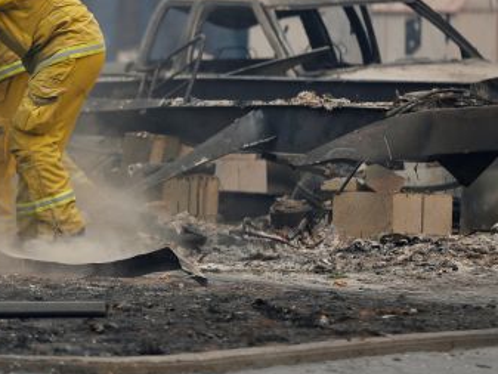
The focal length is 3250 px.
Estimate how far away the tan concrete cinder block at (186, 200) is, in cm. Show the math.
Edges: (160, 197), (219, 197)
Real size ≈ 35.8 cm
Size in the image = 219 - 160 = 59 px
Distance = focal length · real size / size in the image = 3250 · 35.8 / 59 = 1972.0 cm
